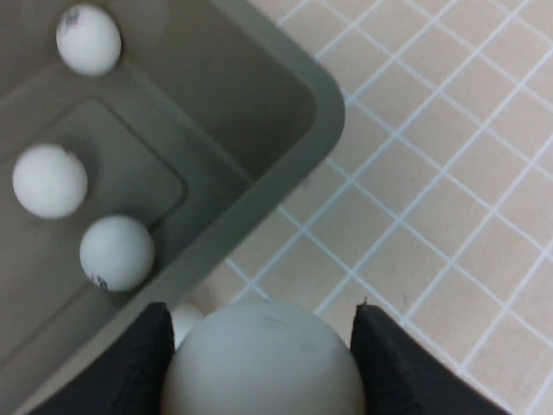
Operator: Which has the larger depth value, the olive box at (330,104) or the white table tennis ball at (264,363)?
a) the white table tennis ball b) the olive box
Robot: b
Operator: Can you tell how far pixel (151,248) is from the camera?
a) 286 millimetres b) 167 millimetres c) 97 millimetres d) 491 millimetres
Robot: a
Operator: How far does the camera sit from pixel (491,63)?
a) 393 millimetres b) 1612 millimetres c) 796 millimetres
Robot: a
Operator: What's the range from the camera to pixel (488,90)?
a) 225 millimetres b) 383 millimetres
Robot: b
Operator: Say the depth of pixel (423,106).
a) 373 millimetres b) 257 millimetres
Robot: a
Operator: Compute the norm of the vector from the white table tennis ball at (264,363) to pixel (151,248).
a) 63 millimetres b) 204 millimetres c) 35 millimetres d) 113 millimetres
Robot: b
